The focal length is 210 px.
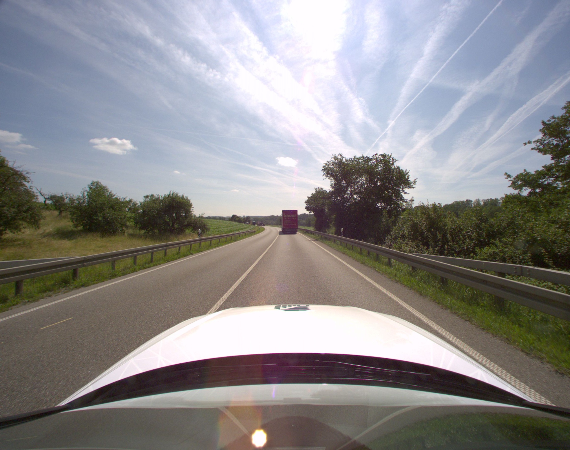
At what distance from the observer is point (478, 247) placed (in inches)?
323

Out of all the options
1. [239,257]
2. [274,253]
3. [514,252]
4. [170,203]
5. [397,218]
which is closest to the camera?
[514,252]

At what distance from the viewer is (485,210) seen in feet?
27.8

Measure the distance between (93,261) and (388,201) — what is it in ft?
71.6

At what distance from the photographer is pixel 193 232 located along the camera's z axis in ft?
122

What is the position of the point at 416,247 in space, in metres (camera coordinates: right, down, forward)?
(6.42, 1.20, 10.76)

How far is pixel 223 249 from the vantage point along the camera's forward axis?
14178mm

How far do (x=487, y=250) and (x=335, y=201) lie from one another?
706 inches

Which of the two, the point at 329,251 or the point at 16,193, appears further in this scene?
the point at 16,193

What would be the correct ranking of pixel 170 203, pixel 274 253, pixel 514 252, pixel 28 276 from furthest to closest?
pixel 170 203 > pixel 274 253 > pixel 514 252 > pixel 28 276

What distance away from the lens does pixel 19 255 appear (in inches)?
606

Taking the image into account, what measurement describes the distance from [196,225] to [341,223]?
2413cm

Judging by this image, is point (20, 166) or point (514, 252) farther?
point (20, 166)

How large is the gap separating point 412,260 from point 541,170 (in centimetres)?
2855

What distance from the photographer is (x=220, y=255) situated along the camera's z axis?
36.4 ft

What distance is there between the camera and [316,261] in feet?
28.6

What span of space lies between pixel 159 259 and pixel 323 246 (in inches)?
382

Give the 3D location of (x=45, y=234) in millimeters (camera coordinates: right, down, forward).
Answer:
(-27240, 1166, 23874)

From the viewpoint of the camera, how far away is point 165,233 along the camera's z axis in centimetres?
3087

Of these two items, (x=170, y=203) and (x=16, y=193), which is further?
(x=170, y=203)

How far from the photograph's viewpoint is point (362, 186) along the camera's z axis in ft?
67.1

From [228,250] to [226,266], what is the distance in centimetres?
541

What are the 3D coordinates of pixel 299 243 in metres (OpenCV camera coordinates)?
(0.89, 1.59, 17.44)
